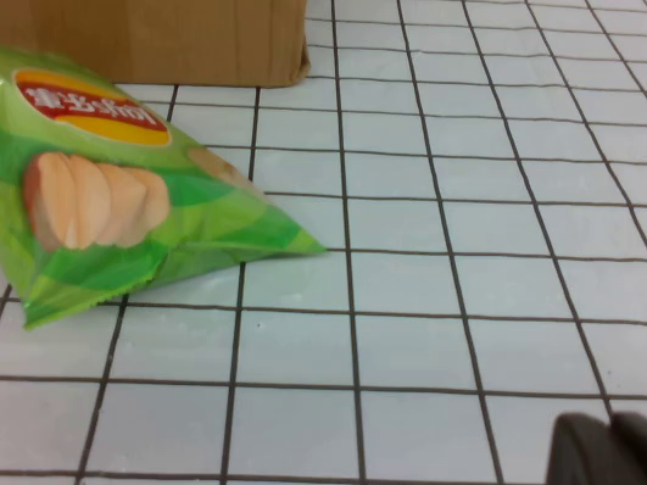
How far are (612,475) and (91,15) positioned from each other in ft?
1.19

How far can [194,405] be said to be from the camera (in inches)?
10.56

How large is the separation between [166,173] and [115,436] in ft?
0.32

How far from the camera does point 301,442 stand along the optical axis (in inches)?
10.25

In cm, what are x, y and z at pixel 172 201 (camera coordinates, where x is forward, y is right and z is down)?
(27.1, -5.5, -1.5)

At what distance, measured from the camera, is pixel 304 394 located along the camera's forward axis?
27.6cm

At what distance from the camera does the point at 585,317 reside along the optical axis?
31.7cm

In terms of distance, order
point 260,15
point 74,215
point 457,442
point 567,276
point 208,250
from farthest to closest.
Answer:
point 260,15 > point 567,276 > point 208,250 > point 457,442 > point 74,215

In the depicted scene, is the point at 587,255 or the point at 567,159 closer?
the point at 587,255

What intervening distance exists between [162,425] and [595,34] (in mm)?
406

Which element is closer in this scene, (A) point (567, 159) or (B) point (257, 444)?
(B) point (257, 444)

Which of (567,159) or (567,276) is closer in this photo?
(567,276)

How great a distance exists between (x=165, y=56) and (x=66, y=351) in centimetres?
19.3

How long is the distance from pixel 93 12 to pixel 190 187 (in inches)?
6.28

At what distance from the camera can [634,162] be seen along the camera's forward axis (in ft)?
1.33

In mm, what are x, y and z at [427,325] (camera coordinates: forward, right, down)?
(306, 43, 35)

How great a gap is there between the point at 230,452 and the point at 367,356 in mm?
68

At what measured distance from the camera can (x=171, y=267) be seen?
28.2 cm

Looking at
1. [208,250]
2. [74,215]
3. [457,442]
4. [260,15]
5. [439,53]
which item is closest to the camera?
[74,215]

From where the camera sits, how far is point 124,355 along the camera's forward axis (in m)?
0.28

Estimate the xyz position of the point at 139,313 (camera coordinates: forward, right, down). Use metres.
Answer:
(0.299, -0.075, 0.029)

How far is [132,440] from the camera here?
256mm

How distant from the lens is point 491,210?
1.201ft
